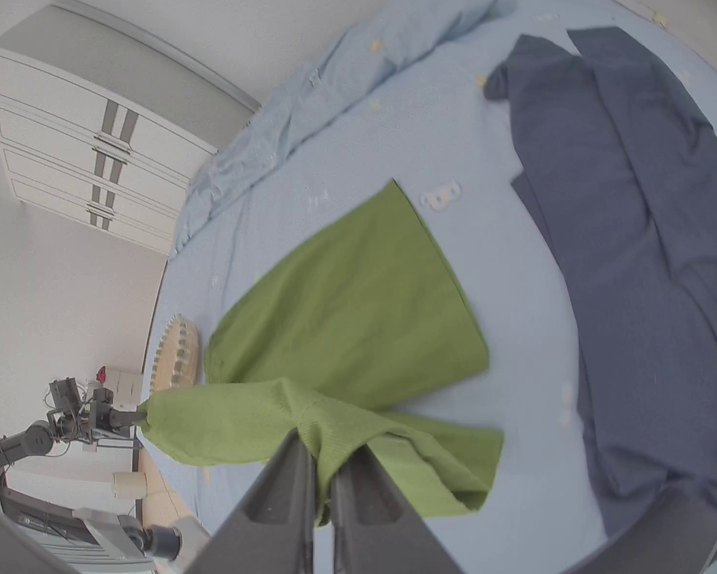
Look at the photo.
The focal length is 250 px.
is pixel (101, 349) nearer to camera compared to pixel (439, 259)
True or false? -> False.
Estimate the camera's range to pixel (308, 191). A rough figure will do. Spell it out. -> Forty-seven centimetres.
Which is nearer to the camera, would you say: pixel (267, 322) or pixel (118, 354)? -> Pixel (267, 322).
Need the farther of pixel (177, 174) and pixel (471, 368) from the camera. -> Pixel (177, 174).
